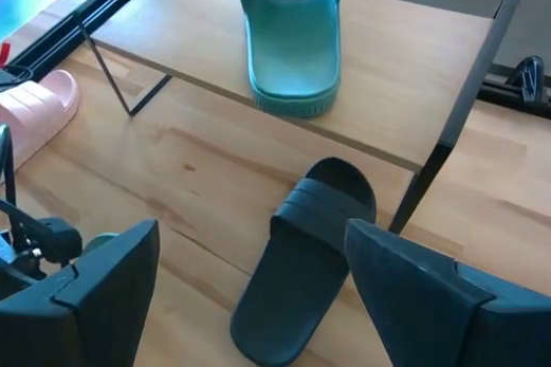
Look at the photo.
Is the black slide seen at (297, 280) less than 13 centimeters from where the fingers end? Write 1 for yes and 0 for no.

0

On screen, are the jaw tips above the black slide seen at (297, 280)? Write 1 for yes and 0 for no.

1

